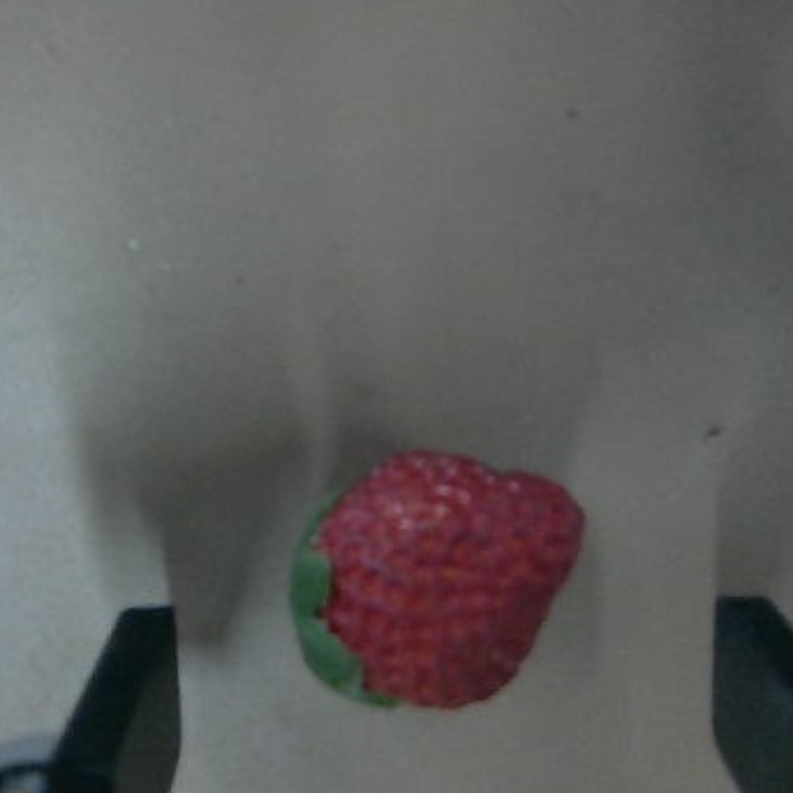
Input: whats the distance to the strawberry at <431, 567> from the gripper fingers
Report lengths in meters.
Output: 0.039
